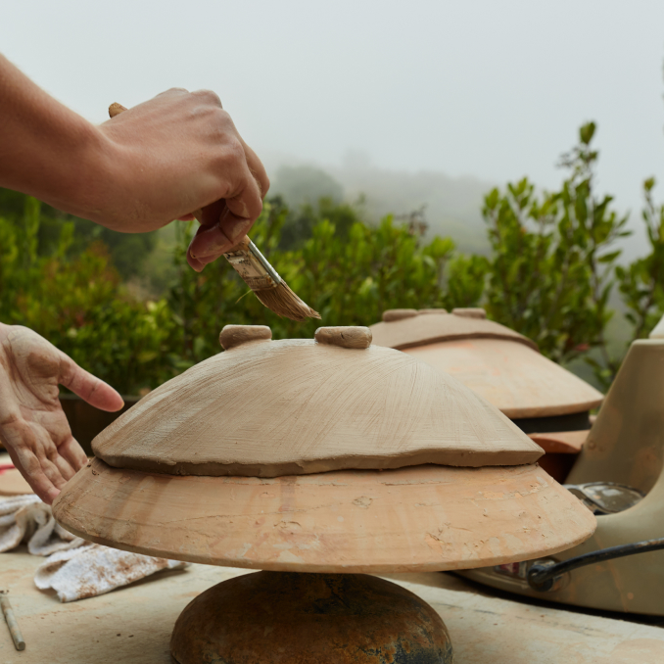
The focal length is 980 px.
estimated depth of the spot at (333, 419) = 61.8 cm
true distance the white cloth rag located at (62, 550) to the wooden tool located at (257, 270) = 35.0 cm
front-most of the spot at (494, 447), the wooden tool located at (257, 270) = the spot at (494, 447)
farther object (the white cloth rag located at (62, 550) | the spot at (48, 158)) = the white cloth rag located at (62, 550)
3D dist the spot at (48, 158) to the spot at (333, 419) = 23.6 cm
the spot at (375, 627) depth from viewpoint = 63.8 cm
